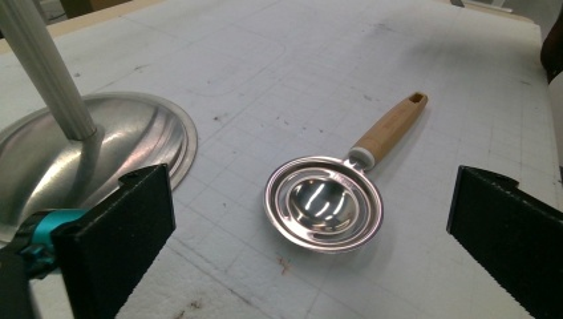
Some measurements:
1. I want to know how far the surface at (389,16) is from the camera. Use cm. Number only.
45.5
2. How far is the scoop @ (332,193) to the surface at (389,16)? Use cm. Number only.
39.1
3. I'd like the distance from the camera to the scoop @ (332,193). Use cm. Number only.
18.6
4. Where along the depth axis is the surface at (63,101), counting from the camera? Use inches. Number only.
6.8
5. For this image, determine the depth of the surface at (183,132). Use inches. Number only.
8.8
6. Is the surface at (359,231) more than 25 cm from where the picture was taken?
No.
